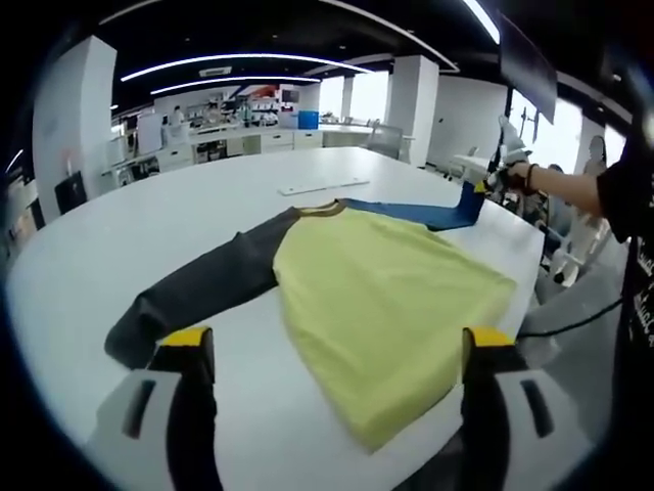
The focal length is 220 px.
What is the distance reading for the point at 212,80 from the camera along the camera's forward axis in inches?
159.87

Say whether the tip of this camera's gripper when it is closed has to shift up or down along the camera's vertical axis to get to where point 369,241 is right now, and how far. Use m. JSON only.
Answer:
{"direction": "up", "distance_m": 0.049}

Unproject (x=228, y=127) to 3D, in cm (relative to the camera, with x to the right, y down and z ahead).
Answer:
(-242.5, -255.9, 395.0)

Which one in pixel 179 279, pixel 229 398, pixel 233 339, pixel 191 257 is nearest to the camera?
pixel 229 398

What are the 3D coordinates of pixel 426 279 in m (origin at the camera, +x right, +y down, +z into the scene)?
(0.141, 0.060, 0.311)

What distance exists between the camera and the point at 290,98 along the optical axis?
4397 mm

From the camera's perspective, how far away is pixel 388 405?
0.157m

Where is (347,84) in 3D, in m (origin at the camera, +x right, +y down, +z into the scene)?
(0.376, -4.832, 5.401)

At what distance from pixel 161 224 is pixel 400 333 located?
532 mm

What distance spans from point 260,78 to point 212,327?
727.8 centimetres

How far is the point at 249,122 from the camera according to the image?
15.539 ft

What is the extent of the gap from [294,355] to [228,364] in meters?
0.074

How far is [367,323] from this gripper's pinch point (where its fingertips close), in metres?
0.132

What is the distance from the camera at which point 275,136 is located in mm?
2175

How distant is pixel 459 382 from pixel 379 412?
0.099 m

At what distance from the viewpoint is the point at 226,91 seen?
474.2 centimetres

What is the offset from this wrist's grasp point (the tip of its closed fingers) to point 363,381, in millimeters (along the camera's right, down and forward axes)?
(30, 88, 56)

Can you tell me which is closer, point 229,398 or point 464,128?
point 229,398

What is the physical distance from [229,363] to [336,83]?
7592 millimetres

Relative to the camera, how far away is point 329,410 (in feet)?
0.504

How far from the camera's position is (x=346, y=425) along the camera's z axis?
5.58 inches

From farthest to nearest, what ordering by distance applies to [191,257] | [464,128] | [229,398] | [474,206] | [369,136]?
[464,128]
[369,136]
[474,206]
[191,257]
[229,398]

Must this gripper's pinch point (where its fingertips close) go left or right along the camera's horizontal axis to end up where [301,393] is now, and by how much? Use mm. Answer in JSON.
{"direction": "left", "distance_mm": 30}

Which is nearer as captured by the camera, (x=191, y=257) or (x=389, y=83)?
(x=191, y=257)

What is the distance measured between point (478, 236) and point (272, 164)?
769 mm

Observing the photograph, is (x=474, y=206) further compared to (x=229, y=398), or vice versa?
(x=474, y=206)

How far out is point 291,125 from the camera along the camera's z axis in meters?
2.594
